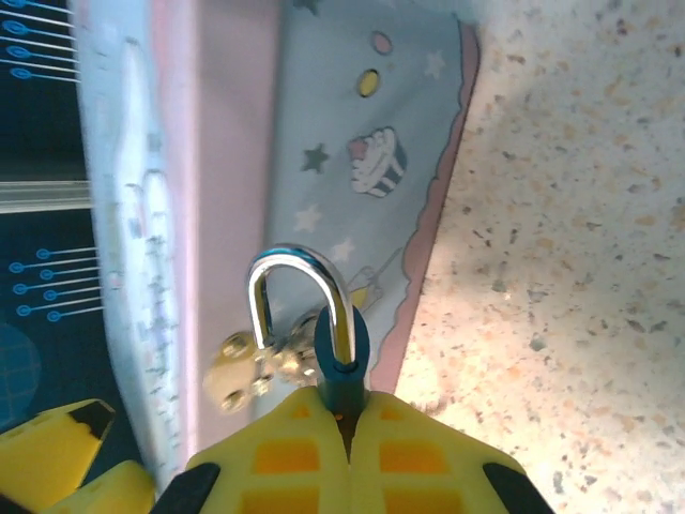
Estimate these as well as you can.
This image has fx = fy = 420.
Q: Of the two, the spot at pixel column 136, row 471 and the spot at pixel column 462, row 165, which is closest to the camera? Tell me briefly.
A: Closer: the spot at pixel column 462, row 165
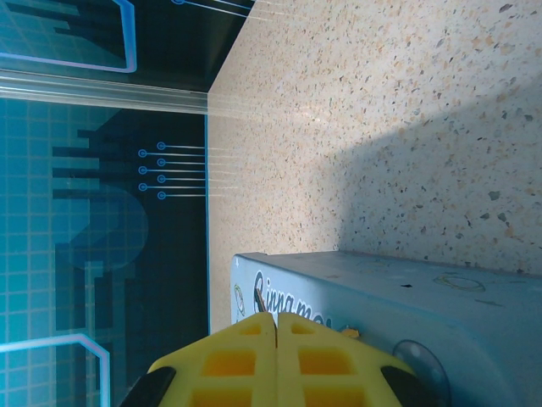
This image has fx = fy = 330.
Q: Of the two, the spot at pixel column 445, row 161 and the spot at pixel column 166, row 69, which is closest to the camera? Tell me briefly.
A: Closer: the spot at pixel column 445, row 161
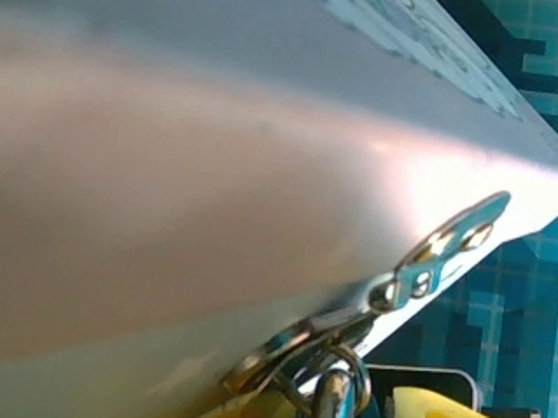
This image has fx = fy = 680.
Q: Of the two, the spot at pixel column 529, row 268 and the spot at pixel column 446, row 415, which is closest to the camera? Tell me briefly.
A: Closer: the spot at pixel column 446, row 415
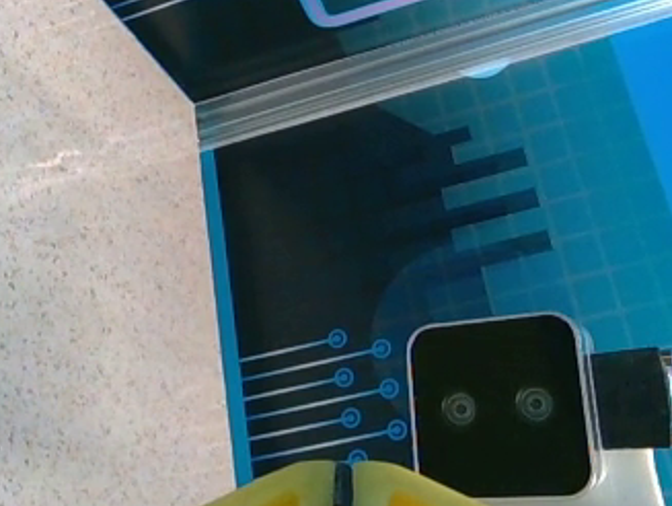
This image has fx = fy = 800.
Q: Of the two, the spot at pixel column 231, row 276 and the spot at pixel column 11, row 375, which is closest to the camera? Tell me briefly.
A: Closer: the spot at pixel column 11, row 375
